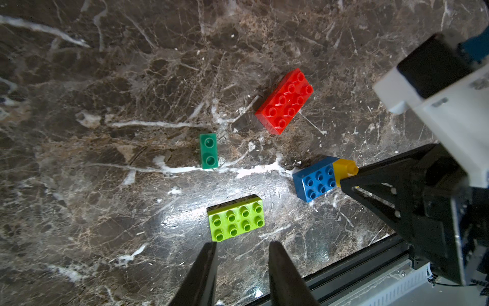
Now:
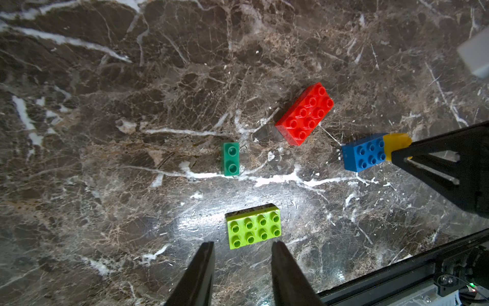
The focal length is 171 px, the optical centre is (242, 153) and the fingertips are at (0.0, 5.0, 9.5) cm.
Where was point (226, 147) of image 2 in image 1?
[202, 138]
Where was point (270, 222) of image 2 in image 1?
[253, 213]
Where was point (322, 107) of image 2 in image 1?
[301, 94]
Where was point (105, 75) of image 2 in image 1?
[57, 61]
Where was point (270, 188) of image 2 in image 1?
[252, 179]
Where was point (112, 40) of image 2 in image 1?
[63, 21]
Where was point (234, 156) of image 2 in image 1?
[212, 147]
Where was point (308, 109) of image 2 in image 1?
[287, 96]
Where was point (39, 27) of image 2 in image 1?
out of view
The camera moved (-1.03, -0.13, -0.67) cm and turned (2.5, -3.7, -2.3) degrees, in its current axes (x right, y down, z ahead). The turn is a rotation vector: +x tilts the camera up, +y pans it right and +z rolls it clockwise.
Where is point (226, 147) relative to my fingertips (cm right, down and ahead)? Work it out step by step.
Same point in image 1: (202, 138)
Lens distortion: small
With the camera's turn undone = (202, 138) rotated by (-2.5, 3.7, 2.3) degrees = (214, 144)
Disparity in x = 214 - 226 = -12 px
Pixels from centre = 214 - 242 = -28 px
Depth = (focal length * move right - pixels from centre * move ahead) / disparity = (171 * (-1.03) - (-28) * (-0.67)) / (-12) = (-176.13 - 18.76) / (-12) = -194.89 / (-12) = 16.2 cm
Right of the camera = (x - centre x) * depth / focal length = (226 - 242) * 16.2 / 171 = -1.5 cm
Down from the camera = (y - centre y) * depth / focal length = (147 - 153) * 16.2 / 171 = -0.6 cm
From the fingertips = (right, down, depth) - fingertips = (-1.5, -0.6, 16.2) - (0.0, 5.0, 9.5) = (-1.5, -5.6, 6.7) cm
If I closed now, would that point be between the fingertips? no
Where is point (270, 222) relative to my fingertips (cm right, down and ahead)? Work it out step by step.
Same point in image 1: (253, 213)
Lens distortion: small
With the camera's turn undone = (253, 213) rotated by (-2.5, 3.7, 2.3) degrees = (262, 223)
Disparity in x = 262 - 270 = -8 px, too small to triangulate
Depth ~ 20.1 cm
Right of the camera ~ 3.3 cm
Down from the camera ~ 7.7 cm
From the fingertips = (right, down, depth) - fingertips = (3.3, 7.7, 20.1) - (0.0, 5.0, 9.5) = (3.3, 2.7, 10.6) cm
If I closed now, would that point be between the fingertips? no
